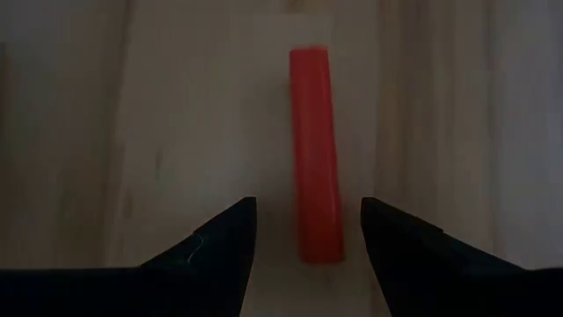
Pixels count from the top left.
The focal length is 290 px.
At its longest, the red block measures roughly 79 mm.
The physical width of the red block comes out to 15 mm.
The depth of the red block is 101 mm.
